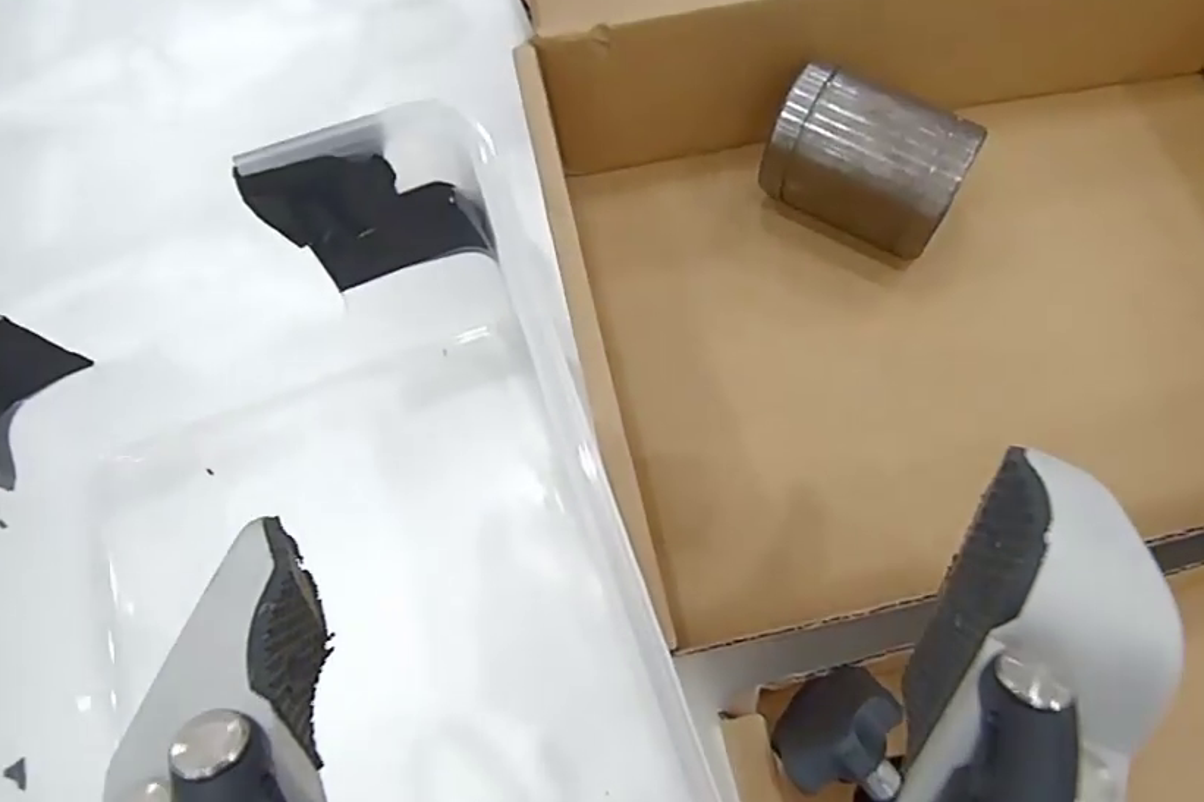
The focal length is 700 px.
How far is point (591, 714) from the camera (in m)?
0.24
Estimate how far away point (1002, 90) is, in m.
0.29
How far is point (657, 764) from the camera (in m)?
0.23
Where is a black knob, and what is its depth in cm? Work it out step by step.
Position in the image: (839, 723)
Edges: (832, 782), (841, 667)
Apparent size = √((841 - 832)² + (782 - 667)²) = 115 px
Actual size ≈ 2.7 cm
Depth = focal length · actual size / apparent size = 700 · 2.7 / 115 = 16.4 cm
